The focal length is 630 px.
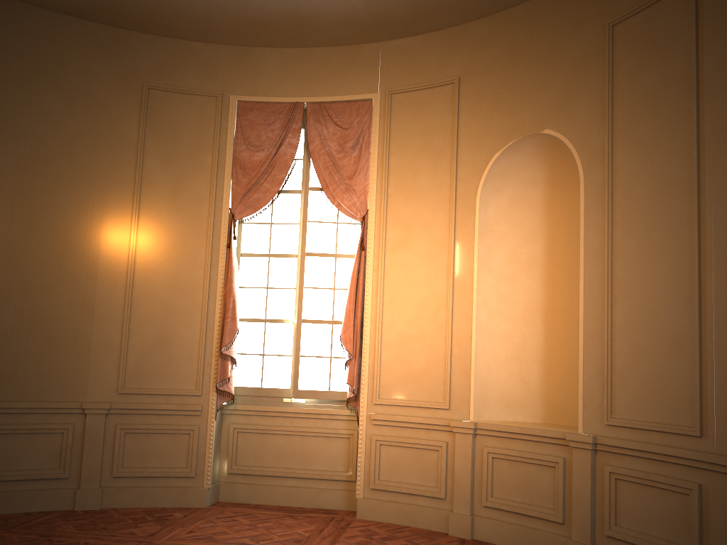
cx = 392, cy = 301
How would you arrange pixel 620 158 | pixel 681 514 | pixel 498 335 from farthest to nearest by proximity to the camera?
1. pixel 498 335
2. pixel 620 158
3. pixel 681 514

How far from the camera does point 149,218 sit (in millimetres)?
5675

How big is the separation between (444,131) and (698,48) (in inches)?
84.0

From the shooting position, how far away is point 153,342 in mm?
5592

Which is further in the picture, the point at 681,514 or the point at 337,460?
the point at 337,460

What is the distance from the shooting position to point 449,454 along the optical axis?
199 inches

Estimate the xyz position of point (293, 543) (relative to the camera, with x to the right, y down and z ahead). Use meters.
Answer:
(-0.71, 1.74, 4.54)

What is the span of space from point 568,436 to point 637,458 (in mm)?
491

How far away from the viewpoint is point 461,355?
510cm

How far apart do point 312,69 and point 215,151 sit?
3.91 ft

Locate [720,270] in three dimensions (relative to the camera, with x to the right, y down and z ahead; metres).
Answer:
(1.84, -0.18, 3.54)

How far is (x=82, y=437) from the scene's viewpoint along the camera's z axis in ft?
17.5

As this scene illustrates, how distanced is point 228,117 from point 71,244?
5.91 feet

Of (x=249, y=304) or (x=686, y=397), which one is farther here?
(x=249, y=304)

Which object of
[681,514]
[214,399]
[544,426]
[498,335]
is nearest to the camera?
[681,514]

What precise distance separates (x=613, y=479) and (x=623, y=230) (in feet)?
5.36

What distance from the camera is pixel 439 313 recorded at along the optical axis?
525 cm

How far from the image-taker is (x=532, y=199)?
5.30 metres

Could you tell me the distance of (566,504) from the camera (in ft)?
14.4

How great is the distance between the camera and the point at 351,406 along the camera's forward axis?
5713 mm

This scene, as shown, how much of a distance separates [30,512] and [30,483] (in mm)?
223

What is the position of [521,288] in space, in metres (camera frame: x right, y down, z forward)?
(1.07, -0.11, 5.25)

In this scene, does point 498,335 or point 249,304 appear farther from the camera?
point 249,304
